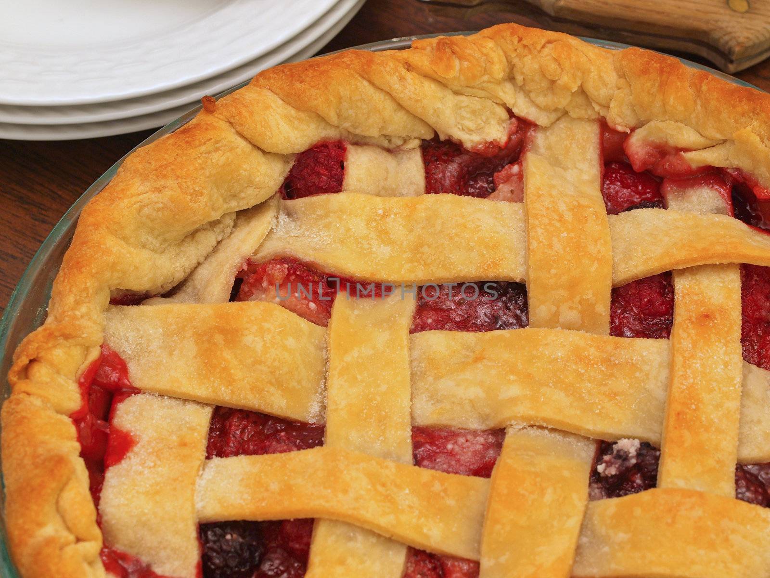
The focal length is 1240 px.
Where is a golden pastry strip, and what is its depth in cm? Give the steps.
Position in the image: (704, 369)
Endpoints: (701, 489), (704, 187)
Size in the image = √((704 − 701)² + (489 − 187)²) = 302 px
Actual size ≈ 7.0 cm
Depth = focal length × actual size ÷ size in the image = 1240 × 7.0 ÷ 302 = 28.7 cm
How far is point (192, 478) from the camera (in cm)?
28.0
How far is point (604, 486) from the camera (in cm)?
28.4
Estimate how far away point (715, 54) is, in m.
0.39
